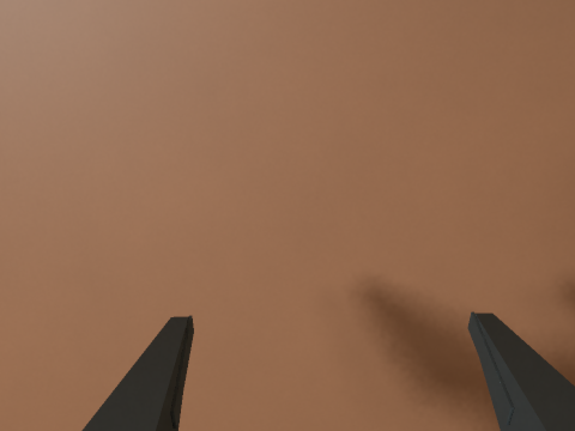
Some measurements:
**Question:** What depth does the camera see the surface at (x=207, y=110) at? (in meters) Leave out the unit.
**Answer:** 0.182

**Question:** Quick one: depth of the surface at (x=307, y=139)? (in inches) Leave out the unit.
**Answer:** 7.2

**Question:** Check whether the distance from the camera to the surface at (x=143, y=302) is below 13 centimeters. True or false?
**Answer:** false

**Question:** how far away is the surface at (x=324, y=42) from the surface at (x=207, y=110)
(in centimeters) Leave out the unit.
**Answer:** 4.1

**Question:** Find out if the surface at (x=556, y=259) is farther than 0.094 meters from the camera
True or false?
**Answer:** true

